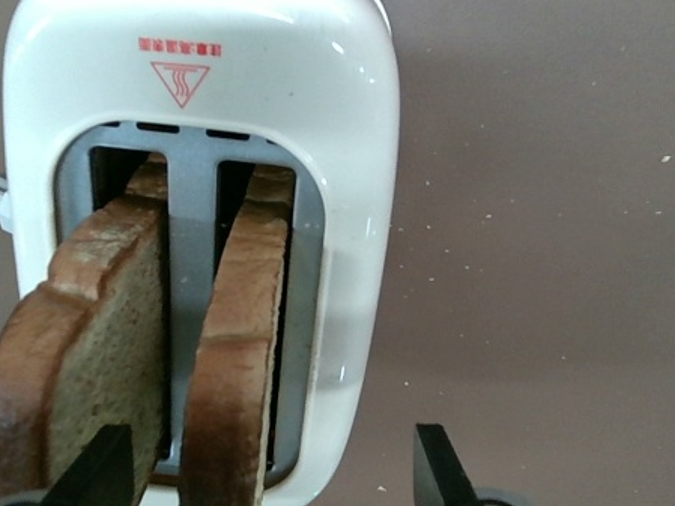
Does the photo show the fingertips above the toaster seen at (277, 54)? No.
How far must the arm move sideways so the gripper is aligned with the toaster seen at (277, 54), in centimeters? 0.1 cm right.
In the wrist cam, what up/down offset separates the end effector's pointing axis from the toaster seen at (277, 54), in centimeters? 11.0 cm up.
